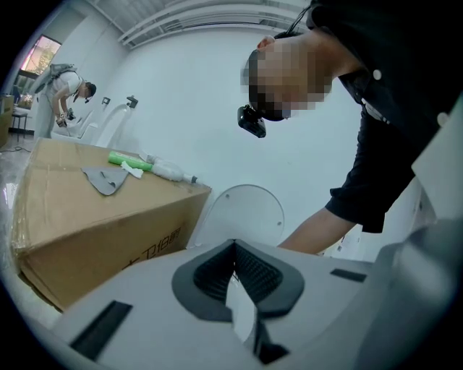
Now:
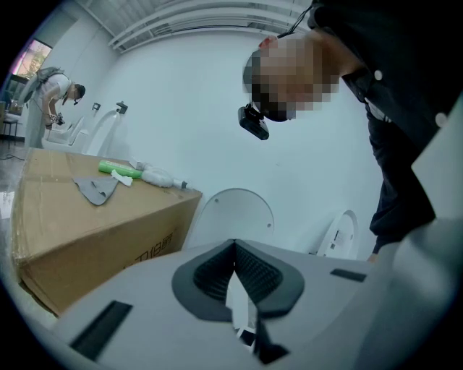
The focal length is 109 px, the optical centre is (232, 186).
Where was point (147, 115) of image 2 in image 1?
[157, 109]
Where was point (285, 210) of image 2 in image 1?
[294, 209]
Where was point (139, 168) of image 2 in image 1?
[150, 161]
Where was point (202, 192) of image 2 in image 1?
[212, 188]
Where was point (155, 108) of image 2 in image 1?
[165, 103]
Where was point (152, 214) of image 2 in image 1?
[162, 207]
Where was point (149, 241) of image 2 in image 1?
[157, 235]
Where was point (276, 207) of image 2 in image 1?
[286, 205]
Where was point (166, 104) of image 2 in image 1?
[176, 99]
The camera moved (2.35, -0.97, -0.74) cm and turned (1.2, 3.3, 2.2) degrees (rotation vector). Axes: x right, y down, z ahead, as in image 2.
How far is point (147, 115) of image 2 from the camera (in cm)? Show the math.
In image 1: (157, 109)
Lens distortion: too large to triangulate
Depth by eye ≈ 75.7 cm
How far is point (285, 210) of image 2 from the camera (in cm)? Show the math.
In image 1: (294, 209)
Lens distortion: too large to triangulate
Depth by eye ≈ 68.9 cm
